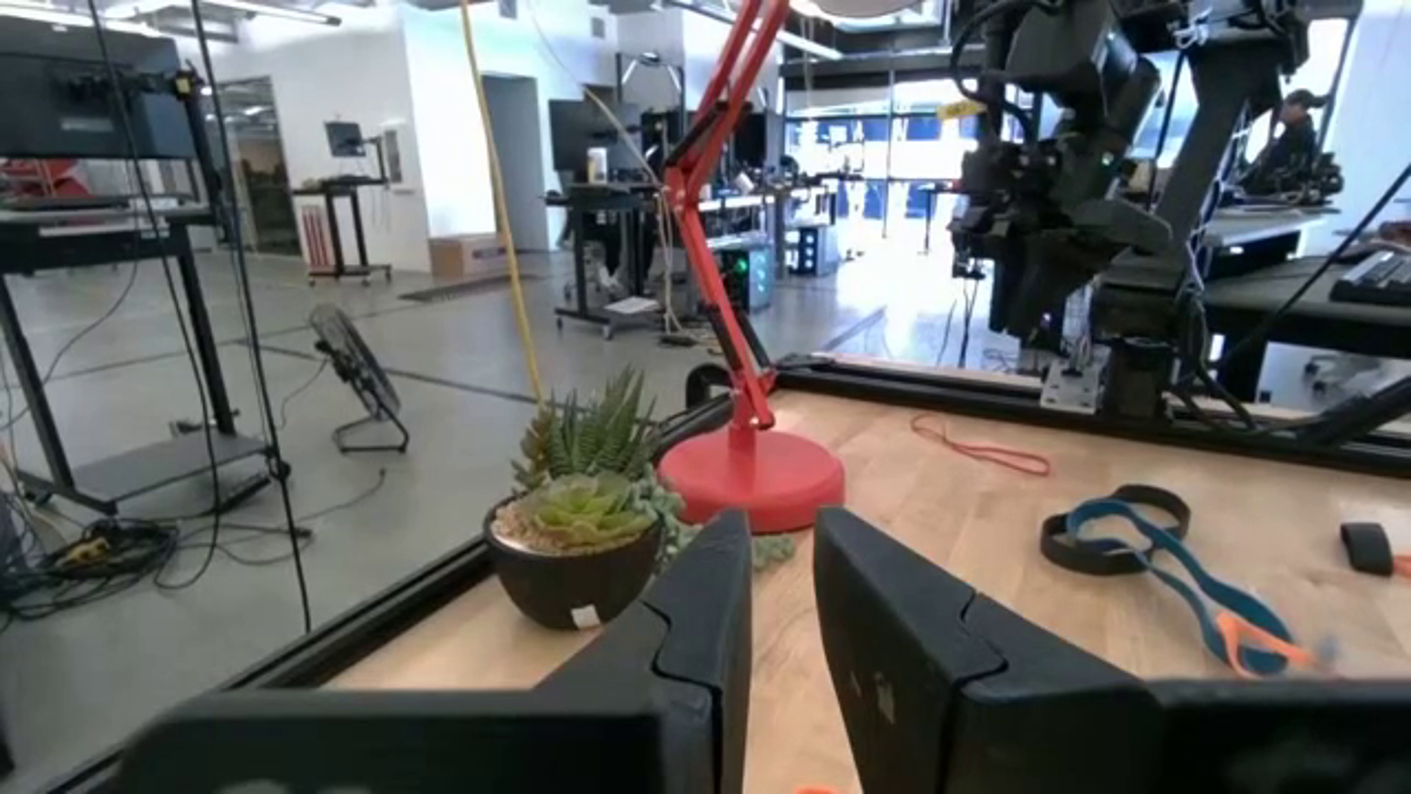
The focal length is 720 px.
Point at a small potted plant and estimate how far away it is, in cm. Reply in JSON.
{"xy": [576, 526], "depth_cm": 37.0}
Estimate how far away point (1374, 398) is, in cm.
60.6
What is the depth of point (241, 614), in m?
1.636
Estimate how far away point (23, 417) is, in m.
2.379
